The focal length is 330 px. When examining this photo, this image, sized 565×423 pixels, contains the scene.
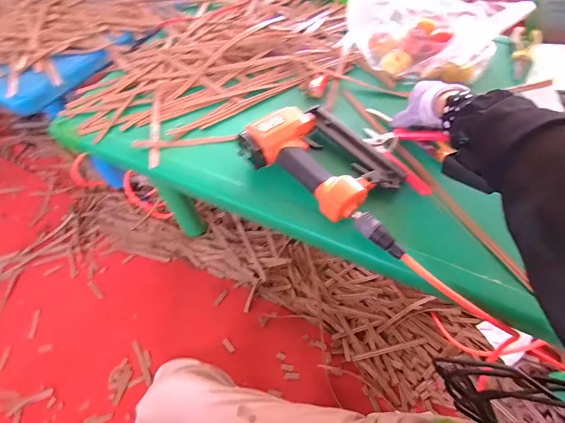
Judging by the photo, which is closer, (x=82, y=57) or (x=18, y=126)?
(x=82, y=57)

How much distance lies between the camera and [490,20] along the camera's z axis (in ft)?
1.877

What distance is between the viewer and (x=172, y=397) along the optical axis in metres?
0.396

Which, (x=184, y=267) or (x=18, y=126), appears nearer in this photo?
(x=184, y=267)

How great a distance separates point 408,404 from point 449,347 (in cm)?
16.7

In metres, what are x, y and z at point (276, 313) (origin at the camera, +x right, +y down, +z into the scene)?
(-0.012, 0.270, 0.877)

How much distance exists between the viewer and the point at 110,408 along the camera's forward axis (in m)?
0.783

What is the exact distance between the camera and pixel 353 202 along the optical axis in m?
0.442

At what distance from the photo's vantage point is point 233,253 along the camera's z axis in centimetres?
94.5

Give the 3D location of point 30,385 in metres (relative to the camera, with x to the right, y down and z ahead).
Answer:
(-0.597, 0.416, 0.829)

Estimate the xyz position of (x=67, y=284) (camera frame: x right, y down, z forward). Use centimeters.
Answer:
(-59.4, 20.4, 96.3)

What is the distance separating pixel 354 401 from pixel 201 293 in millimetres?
469

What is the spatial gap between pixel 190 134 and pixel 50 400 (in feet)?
2.397

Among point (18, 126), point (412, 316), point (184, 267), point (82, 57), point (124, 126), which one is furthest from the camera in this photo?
point (18, 126)

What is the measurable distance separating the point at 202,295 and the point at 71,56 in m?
0.614

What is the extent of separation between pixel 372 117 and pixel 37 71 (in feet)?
2.058

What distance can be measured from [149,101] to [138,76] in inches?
2.83

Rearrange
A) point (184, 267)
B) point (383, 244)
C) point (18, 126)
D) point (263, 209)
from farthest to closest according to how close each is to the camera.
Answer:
point (18, 126) > point (184, 267) > point (263, 209) > point (383, 244)

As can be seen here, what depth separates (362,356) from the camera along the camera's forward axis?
31.44 inches

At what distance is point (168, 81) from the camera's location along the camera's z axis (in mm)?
630

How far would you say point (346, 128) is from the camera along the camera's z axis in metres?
0.516

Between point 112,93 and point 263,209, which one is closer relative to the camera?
point 263,209

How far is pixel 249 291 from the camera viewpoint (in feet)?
2.957
